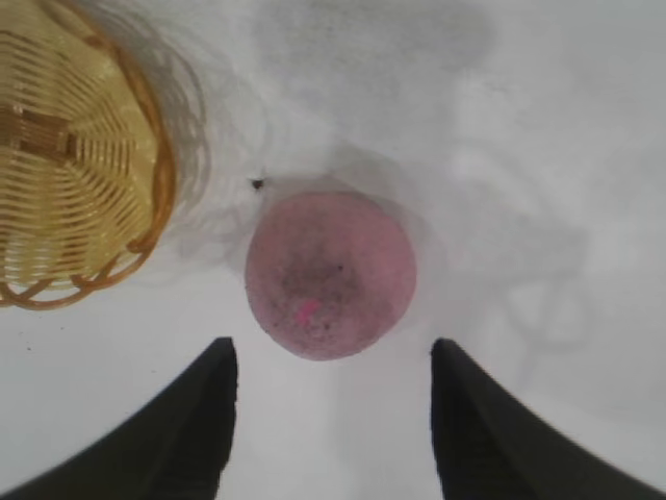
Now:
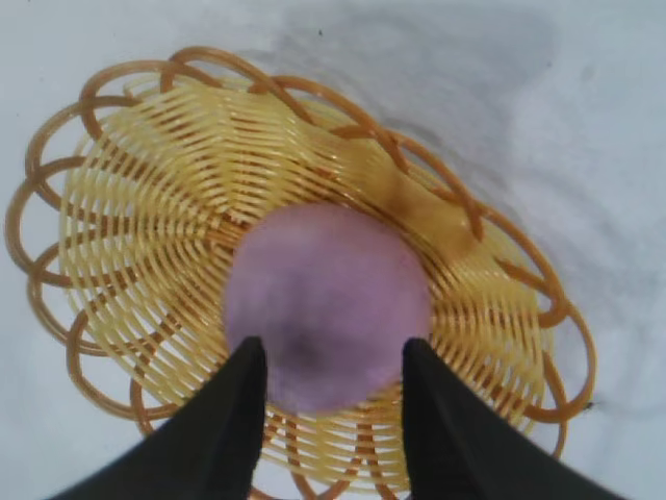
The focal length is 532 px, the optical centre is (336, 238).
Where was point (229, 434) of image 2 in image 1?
on the gripper
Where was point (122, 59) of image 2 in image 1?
out of view
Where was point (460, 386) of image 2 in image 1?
on the gripper
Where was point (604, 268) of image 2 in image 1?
[227, 54]
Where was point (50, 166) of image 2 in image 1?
out of view
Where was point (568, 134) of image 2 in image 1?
out of view
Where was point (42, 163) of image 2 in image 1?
out of view
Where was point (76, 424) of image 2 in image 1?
out of view
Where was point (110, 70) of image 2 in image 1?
out of view
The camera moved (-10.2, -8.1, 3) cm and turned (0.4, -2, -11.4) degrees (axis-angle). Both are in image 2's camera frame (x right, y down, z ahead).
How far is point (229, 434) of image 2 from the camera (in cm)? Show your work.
Same point in image 1: it moves with the camera, so can't triangulate
Estimated depth: about 8.5 cm
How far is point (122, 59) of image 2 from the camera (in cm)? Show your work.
Same point in image 1: out of view, so can't triangulate
Estimated depth: about 17.8 cm
